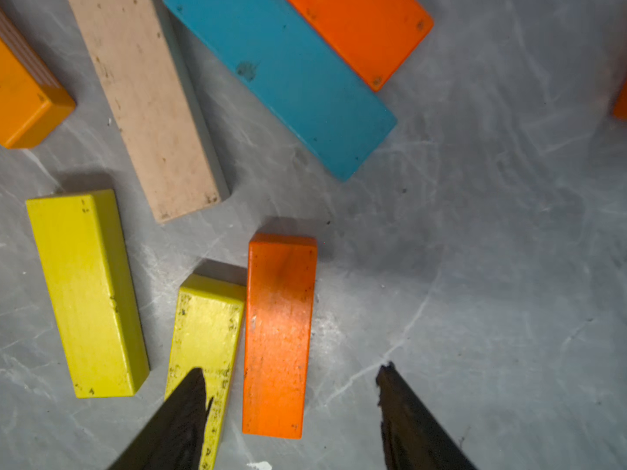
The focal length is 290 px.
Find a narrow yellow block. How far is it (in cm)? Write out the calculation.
Position in the image: (207, 320)
Endpoints: (169, 361), (233, 370)
Size in pixels = sqrt((233 - 169)^2 + (370 - 361)^2) = 65 px
Real size: about 2.9 cm
Depth = focal length * real size / size in pixels = 290 * 2.9 / 65 = 12.9 cm
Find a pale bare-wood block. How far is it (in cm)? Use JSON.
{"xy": [142, 89], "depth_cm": 11.2}
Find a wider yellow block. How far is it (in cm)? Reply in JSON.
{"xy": [88, 292], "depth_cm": 12.9}
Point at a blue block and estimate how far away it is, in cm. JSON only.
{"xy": [277, 65], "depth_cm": 10.7}
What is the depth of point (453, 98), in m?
0.120
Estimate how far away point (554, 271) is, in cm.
13.2
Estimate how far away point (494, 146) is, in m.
0.123
